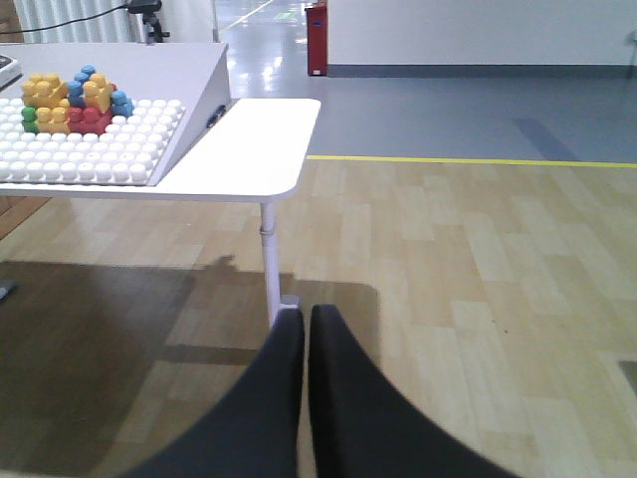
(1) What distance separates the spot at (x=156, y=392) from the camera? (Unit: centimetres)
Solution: Roughly 126.2 cm from the viewpoint.
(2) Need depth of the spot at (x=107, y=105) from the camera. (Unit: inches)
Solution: 37.4 in.
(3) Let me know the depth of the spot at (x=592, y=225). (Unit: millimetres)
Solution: It's 2010 mm away.
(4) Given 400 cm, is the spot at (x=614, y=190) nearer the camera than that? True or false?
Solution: true
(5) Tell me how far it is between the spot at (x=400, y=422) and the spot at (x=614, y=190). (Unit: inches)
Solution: Straight line: 104.3 in.
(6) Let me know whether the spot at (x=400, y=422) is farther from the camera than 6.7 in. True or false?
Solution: false
